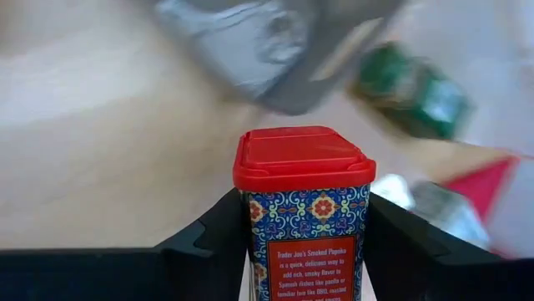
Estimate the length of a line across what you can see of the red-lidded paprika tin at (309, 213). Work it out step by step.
Real span ≈ 3.7 cm
Edges: (249, 213), (366, 213)
Apparent span = 366 - 249 = 117 px
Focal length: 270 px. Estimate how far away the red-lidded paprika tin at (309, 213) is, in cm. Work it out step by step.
Depth = focal length × real span / apparent span = 270 × 3.7 / 117 = 8.5 cm
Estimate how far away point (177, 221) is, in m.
0.198
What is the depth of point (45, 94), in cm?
15.8
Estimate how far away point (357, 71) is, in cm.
24.1
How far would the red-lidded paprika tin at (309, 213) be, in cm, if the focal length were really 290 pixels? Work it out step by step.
Depth = focal length × real span / apparent span = 290 × 3.7 / 117 = 9.2 cm
